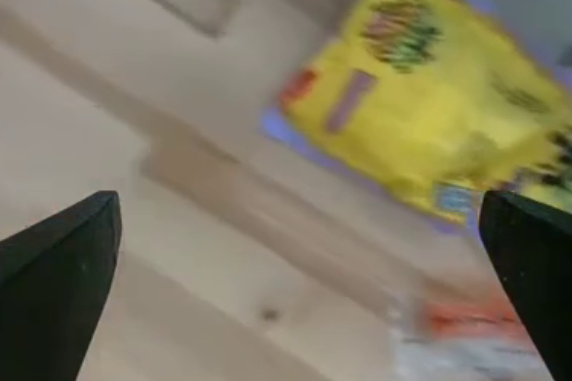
Question: Edge to edge, how wide is the yellow packet @ x=420, y=96?
(A) 9.7 cm (B) 6.6 cm
Answer: B

Question: From where this photo was taken, how far away is the yellow packet @ x=420, y=96?
(A) 6.1 cm (B) 10.0 cm (C) 16.4 cm (D) 3.7 cm
Answer: C

